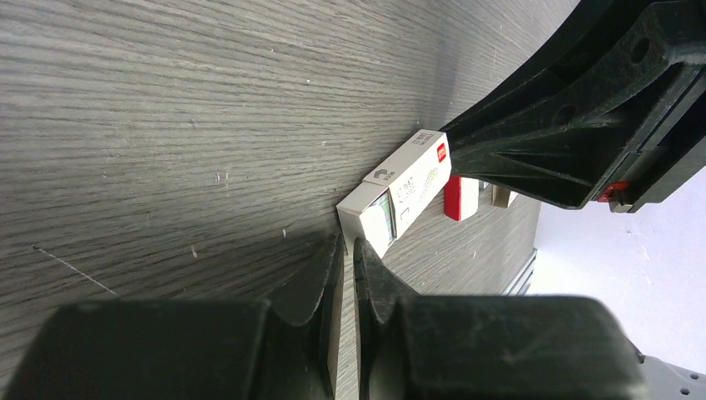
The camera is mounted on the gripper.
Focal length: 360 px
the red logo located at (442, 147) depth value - 18.1 cm
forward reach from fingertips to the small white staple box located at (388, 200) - 1.8 cm
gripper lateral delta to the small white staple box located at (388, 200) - right: 1.8 cm
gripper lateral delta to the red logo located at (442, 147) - right: 4.8 cm
